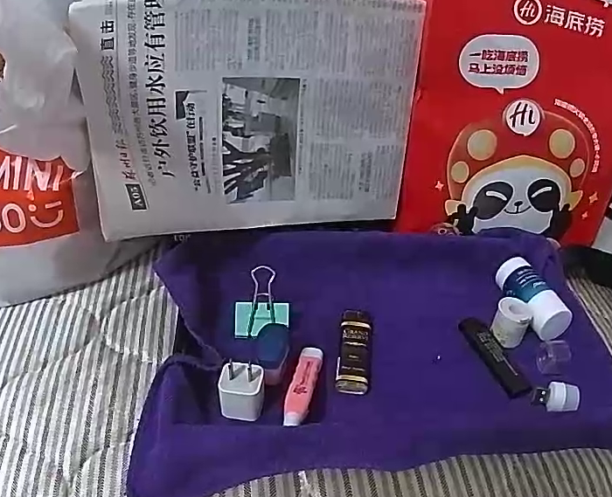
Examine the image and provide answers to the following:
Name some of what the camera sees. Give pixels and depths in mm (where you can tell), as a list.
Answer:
- rumpled purple towel (398, 434): 305 mm
- blue band (530, 294)

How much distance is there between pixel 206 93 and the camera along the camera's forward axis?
1.332 feet

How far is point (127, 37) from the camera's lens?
375 millimetres

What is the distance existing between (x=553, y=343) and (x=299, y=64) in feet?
0.965

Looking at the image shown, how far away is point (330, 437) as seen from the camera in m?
0.303

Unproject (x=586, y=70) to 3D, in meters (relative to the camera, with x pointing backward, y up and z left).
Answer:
(-0.416, 0.169, -0.245)

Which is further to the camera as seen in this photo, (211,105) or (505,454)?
(211,105)

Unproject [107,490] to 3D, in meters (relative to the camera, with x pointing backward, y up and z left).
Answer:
(-0.296, -0.148, 0.126)

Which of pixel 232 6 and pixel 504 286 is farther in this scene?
pixel 504 286

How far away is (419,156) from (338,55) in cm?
11.4

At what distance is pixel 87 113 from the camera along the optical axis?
1.145 ft

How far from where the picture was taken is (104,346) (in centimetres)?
39.9

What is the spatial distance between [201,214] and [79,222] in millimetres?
95

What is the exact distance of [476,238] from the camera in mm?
484

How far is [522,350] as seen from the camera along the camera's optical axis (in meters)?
0.413

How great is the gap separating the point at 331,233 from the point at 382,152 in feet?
0.274

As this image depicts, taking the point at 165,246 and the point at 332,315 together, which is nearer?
the point at 332,315

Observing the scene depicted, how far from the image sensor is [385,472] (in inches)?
12.50
